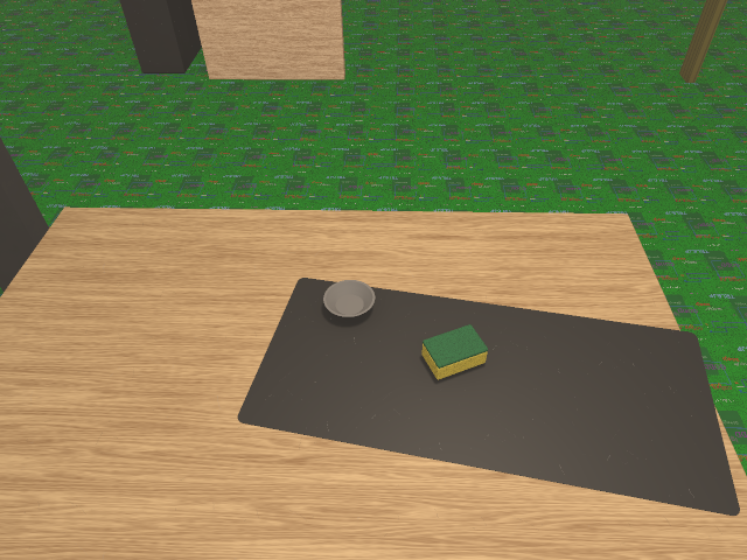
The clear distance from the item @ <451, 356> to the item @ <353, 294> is 4.5 inches.
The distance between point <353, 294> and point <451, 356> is 8.8 inches.
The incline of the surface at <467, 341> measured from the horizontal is 0 degrees.
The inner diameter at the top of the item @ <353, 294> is 3.1 inches.
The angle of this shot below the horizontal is 44 degrees.
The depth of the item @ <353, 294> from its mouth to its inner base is 0.7 inches.
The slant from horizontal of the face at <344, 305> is 1 degree.
